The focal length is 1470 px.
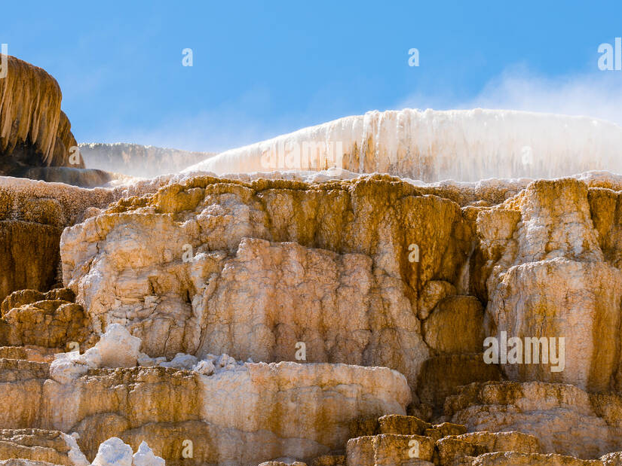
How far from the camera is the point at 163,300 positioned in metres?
25.3

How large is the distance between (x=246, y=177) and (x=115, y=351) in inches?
237

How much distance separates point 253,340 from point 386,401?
2.74 meters

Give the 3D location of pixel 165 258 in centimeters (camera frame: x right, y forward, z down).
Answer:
(-255, 2576, 45)

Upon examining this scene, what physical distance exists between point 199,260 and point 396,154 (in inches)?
476

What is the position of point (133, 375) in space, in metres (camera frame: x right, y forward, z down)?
(-2.70, 22.41, 2.16)

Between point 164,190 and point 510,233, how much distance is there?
6.34 meters

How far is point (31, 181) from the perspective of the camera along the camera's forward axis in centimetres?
3027

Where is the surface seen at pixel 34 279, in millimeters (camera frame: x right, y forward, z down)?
(-5275, 28066, 891)

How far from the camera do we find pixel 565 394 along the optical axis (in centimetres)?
2315

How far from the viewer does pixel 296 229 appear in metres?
26.8

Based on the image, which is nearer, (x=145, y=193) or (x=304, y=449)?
(x=304, y=449)

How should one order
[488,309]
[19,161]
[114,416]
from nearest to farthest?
[114,416]
[488,309]
[19,161]

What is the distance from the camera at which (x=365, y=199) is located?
2692 centimetres

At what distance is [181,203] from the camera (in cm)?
2682

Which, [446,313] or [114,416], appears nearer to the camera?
[114,416]

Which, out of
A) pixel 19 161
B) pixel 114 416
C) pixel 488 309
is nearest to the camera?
pixel 114 416

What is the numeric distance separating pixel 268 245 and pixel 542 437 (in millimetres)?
5921

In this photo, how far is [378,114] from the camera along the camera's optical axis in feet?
122

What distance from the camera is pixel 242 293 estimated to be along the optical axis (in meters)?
24.8

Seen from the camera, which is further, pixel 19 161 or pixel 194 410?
pixel 19 161

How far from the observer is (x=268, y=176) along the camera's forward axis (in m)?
28.5

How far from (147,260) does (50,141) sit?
1800cm
